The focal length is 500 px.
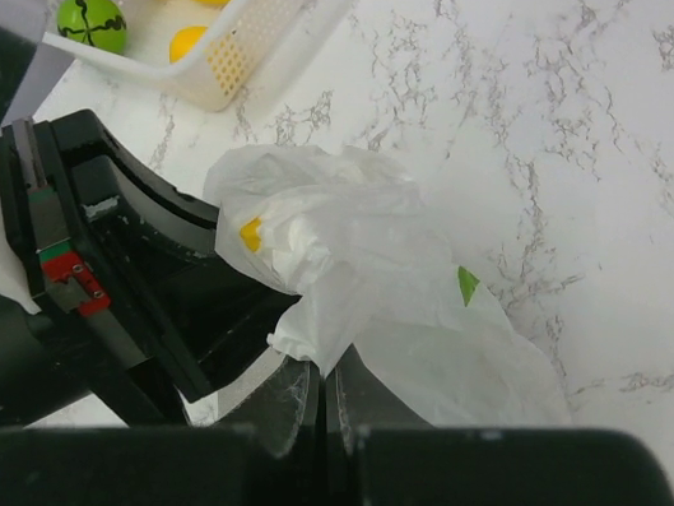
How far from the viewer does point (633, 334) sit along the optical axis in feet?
1.159

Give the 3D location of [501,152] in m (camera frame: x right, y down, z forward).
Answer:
(0.147, -0.090, 0.449)

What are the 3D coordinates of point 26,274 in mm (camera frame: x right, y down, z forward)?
(-72, 5, 113)

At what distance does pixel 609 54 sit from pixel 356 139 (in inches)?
9.59

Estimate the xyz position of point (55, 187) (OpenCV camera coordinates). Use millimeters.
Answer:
(-71, -16, 125)

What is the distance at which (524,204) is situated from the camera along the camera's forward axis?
0.421 m

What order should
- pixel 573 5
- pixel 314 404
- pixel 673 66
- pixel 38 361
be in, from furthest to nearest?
1. pixel 573 5
2. pixel 673 66
3. pixel 38 361
4. pixel 314 404

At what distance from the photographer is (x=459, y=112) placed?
48.1 cm

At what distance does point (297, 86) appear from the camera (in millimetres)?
562

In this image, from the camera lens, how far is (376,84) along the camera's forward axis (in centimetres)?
52.7

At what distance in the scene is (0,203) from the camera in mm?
118

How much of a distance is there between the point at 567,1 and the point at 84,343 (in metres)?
0.547

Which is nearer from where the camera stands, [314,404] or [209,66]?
[314,404]

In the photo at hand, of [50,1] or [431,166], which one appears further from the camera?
[50,1]

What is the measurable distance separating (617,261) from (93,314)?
1.228 ft

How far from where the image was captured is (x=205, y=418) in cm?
42.3

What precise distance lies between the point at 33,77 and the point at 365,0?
19.68 inches

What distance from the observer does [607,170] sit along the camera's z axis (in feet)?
1.352

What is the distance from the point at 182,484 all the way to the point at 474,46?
549 mm

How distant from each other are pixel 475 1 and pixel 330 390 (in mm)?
550

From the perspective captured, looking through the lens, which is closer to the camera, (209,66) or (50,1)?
(209,66)

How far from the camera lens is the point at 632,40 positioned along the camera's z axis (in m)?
0.458

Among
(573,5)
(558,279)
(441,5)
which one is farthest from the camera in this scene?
(441,5)
